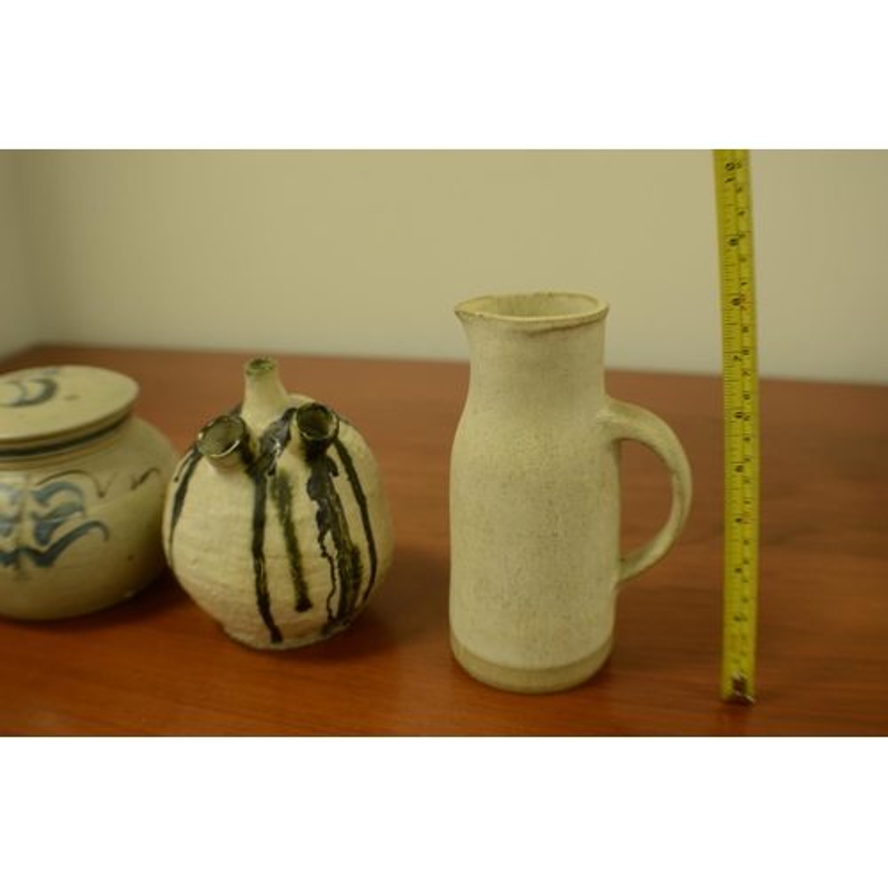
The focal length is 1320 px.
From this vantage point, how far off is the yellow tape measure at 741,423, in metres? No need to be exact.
The depth is 0.63 m.
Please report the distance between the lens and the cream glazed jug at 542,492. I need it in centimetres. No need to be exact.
Its depth is about 64 cm.
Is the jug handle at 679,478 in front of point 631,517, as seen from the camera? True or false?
true
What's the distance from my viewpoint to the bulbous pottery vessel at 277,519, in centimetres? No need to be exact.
67 cm or so.
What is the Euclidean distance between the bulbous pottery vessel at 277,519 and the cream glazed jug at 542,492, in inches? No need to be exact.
That's roughly 5 in.
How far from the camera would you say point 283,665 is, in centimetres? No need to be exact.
Maybe 71 cm.
